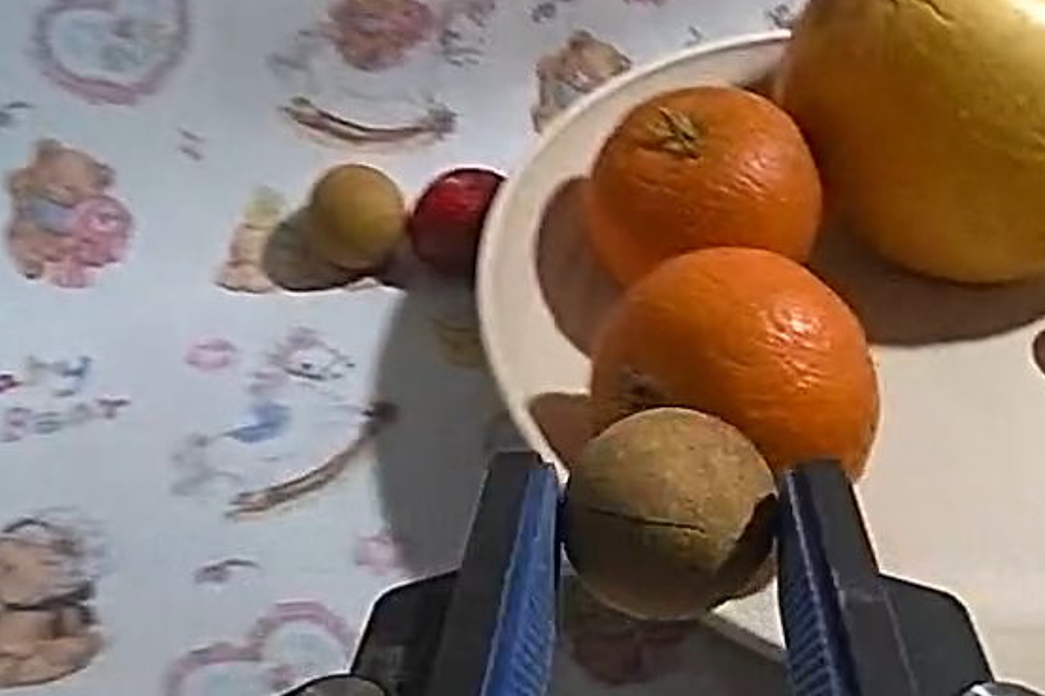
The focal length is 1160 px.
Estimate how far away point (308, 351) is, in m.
0.236
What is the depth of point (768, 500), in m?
0.120
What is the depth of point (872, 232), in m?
0.246
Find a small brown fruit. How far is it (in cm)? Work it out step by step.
Location: (672, 508)
Opposite edges: (667, 408), (667, 621)
Size in the image = 621 - 408 = 213 px
Actual size ≈ 2.3 cm
Depth = focal length × actual size / size in the image = 1160 × 2.3 / 213 = 12.5 cm
